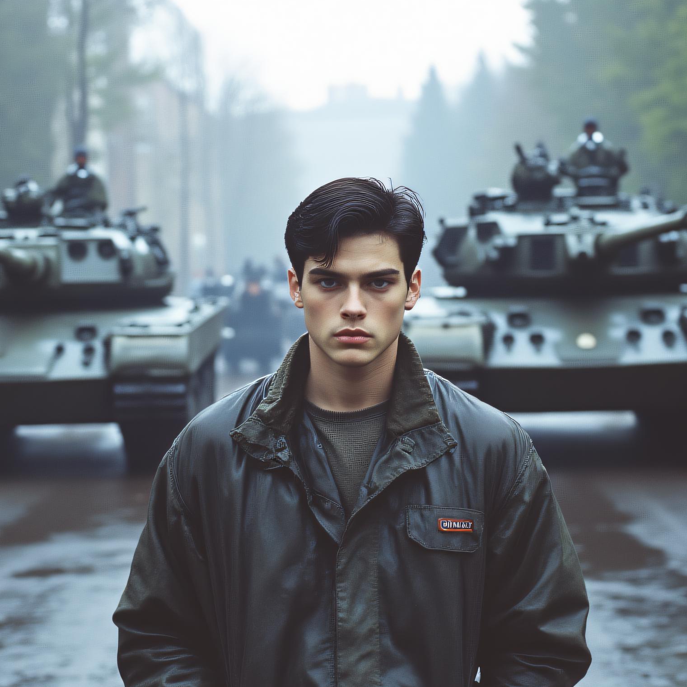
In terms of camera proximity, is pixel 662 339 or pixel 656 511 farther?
pixel 662 339

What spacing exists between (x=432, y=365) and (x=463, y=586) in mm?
8566

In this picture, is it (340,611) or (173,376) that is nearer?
(340,611)

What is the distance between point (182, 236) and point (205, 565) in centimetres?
4926

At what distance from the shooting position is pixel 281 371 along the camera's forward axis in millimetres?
2836

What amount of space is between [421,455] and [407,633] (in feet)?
1.10

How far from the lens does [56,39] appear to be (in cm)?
3687

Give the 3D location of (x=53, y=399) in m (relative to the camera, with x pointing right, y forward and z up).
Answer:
(-2.37, 11.52, -0.46)

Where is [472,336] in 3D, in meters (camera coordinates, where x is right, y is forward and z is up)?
(1.03, 11.28, 0.05)

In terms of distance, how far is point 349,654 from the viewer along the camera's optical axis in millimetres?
2599

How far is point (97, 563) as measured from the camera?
825 cm

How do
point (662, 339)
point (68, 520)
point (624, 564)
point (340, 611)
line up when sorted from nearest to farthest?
point (340, 611) → point (624, 564) → point (68, 520) → point (662, 339)

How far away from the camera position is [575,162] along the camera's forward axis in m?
14.0

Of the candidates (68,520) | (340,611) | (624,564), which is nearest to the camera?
(340,611)

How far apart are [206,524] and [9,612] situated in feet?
15.5

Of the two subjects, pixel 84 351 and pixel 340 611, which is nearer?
pixel 340 611

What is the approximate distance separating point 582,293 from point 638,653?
671 centimetres

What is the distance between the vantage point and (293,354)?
2873 millimetres

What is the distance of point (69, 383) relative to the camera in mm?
11345

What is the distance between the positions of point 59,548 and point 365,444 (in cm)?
637

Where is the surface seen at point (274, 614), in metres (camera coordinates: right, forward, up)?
(-0.13, 2.66, -0.52)

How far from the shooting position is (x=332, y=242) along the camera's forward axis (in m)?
2.67

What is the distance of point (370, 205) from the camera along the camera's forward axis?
2.68 m
